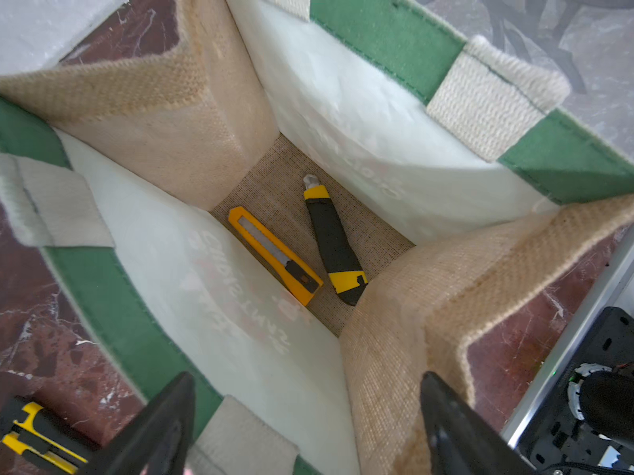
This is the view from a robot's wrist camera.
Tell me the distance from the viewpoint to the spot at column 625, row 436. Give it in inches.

10.4 inches.

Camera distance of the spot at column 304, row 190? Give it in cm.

33.5 centimetres.

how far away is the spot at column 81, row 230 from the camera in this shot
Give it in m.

0.107 metres.

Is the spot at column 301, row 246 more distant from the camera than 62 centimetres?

Nope.

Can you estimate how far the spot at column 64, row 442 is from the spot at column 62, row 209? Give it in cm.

31.7 centimetres.

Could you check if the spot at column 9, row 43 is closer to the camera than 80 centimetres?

Yep.

